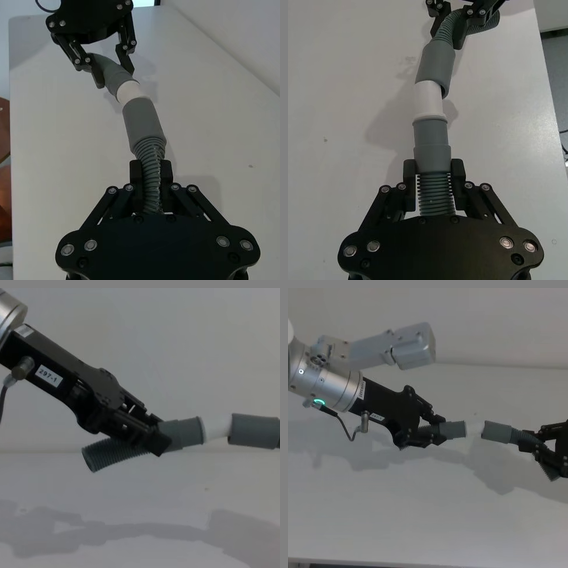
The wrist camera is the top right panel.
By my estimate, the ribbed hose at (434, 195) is 16.0cm from the camera.
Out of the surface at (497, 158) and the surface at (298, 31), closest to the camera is the surface at (497, 158).
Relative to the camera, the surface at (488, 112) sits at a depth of 29.9cm.
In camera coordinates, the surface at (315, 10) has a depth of 40.8cm.
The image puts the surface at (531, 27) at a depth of 34.5cm.
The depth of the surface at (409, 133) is 30.4cm.
